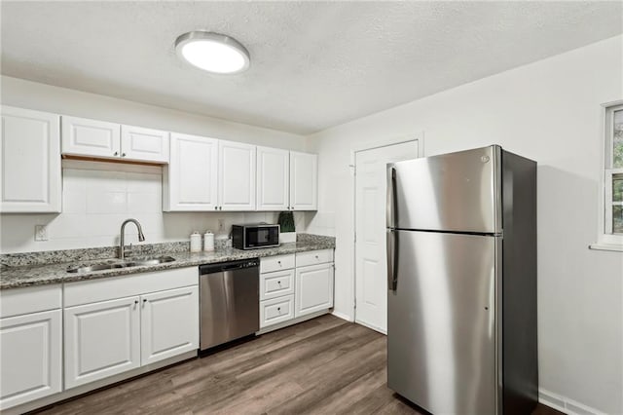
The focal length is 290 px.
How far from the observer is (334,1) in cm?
146

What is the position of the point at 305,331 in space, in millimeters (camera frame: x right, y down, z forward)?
(-70, 1380, 3205)

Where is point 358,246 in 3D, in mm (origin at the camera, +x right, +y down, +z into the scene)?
(564, 471, 3445)

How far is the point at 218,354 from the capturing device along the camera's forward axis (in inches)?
106

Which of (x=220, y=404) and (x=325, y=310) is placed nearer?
(x=220, y=404)

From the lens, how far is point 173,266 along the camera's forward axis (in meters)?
2.45

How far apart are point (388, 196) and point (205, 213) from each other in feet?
7.04

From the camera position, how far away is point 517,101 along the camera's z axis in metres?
2.16

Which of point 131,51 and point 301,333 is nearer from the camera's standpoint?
point 131,51

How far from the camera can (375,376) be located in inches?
92.7

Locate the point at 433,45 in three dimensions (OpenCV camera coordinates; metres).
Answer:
(0.78, -1.04, 1.85)

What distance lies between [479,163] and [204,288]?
2.38 meters

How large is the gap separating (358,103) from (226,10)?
1673 mm

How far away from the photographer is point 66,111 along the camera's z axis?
251cm

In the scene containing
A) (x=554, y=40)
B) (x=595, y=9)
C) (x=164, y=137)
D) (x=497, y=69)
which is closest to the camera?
(x=595, y=9)

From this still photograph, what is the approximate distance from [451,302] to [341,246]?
6.34ft

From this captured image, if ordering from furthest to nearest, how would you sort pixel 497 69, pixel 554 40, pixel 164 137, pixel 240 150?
pixel 240 150 > pixel 164 137 > pixel 497 69 > pixel 554 40

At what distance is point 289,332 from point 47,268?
88.0 inches

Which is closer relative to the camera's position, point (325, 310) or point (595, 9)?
point (595, 9)

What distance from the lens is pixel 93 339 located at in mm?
2094

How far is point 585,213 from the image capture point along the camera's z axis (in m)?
1.85

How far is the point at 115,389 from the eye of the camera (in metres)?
2.18

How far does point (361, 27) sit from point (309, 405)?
96.7 inches
